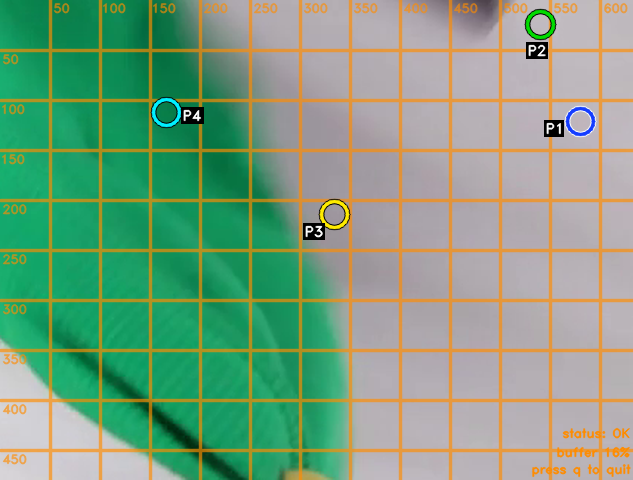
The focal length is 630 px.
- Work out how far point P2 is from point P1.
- ~8.5 cm
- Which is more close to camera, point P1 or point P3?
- Point P3
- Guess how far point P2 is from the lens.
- ~45.7 cm
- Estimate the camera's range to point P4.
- ~31.2 cm
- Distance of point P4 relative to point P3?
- ~10.8 cm
